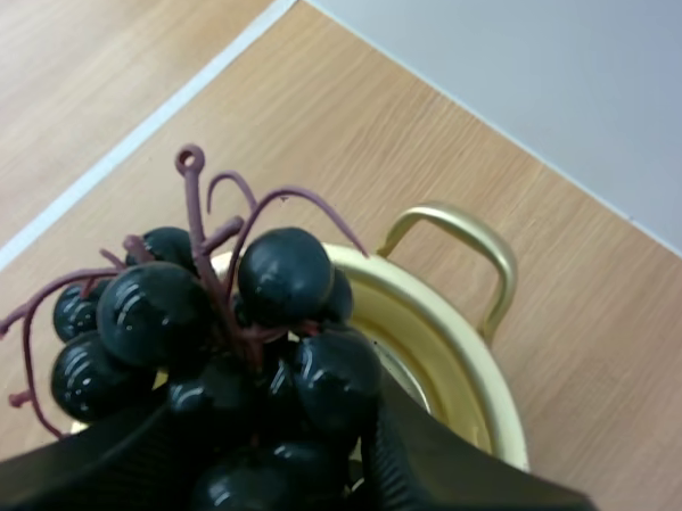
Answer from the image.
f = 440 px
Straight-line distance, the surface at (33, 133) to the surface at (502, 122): 12.1 inches.
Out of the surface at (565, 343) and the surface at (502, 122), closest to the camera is the surface at (565, 343).
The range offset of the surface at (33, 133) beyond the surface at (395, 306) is 4.9 inches.
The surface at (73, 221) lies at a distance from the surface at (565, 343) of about 11.6 inches.
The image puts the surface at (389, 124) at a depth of 10.9 inches.
